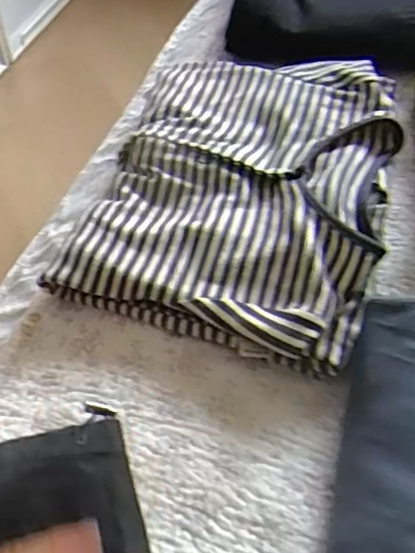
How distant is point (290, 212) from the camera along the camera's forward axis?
16.98 inches

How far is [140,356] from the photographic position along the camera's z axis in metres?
0.408

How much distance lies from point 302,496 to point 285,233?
17.0 centimetres

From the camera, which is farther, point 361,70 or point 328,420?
point 361,70

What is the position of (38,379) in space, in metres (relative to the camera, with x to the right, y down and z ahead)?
(-0.113, 0.069, 0.403)

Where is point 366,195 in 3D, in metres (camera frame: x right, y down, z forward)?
(0.118, -0.061, 0.457)

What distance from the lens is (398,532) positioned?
30.5 cm

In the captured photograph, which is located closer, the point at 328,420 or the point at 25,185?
the point at 328,420

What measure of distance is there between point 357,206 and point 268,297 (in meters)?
0.102

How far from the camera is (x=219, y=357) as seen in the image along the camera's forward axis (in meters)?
0.410

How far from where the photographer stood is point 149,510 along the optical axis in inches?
13.87

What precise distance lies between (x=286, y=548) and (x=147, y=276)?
0.610 feet

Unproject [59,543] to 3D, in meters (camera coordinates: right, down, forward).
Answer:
(-0.069, 0.125, 0.283)

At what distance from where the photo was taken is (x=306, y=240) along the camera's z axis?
1.360 feet

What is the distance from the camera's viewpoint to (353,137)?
1.609ft

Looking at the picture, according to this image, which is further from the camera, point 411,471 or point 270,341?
point 270,341

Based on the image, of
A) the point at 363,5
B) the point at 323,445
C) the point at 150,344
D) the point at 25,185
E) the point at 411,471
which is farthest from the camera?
the point at 25,185

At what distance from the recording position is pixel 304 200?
43.6 cm

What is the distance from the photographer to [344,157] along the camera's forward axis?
0.472 m

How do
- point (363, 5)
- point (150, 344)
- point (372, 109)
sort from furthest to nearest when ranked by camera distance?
point (363, 5), point (372, 109), point (150, 344)

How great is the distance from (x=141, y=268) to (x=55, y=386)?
0.098m

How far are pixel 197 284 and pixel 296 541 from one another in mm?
166

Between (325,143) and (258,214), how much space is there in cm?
9.4
